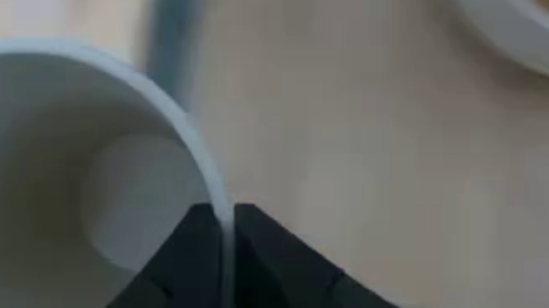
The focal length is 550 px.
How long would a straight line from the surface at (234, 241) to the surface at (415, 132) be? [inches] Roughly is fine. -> I'd say 8 inches.
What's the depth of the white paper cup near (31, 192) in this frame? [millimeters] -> Looks like 143 millimeters.
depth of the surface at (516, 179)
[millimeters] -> It's roughly 275 millimeters from the lens.
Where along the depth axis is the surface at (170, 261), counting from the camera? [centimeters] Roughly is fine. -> It's about 8 centimeters away.
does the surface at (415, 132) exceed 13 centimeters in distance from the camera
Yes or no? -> Yes
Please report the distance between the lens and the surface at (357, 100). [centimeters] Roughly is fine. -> I'd say 28 centimeters.
